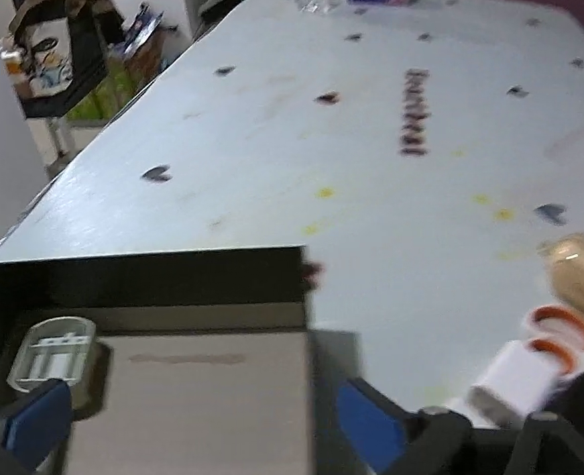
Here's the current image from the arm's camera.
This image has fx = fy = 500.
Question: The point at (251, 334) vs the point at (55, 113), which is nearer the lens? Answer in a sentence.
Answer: When the point at (251, 334) and the point at (55, 113) are compared by distance to the camera, the closer is the point at (251, 334).

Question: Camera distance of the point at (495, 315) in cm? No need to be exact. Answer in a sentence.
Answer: The point at (495, 315) appears at a camera distance of 31 centimetres.

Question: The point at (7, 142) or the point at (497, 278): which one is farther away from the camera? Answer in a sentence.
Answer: Between the point at (7, 142) and the point at (497, 278), the object deeper in the scene is the point at (7, 142).

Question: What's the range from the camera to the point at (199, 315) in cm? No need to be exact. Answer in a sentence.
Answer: Looking through the camera, the point at (199, 315) is about 30 centimetres away.

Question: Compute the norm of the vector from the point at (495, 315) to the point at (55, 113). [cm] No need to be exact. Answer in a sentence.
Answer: The Euclidean distance from the point at (495, 315) to the point at (55, 113) measures 147 centimetres.

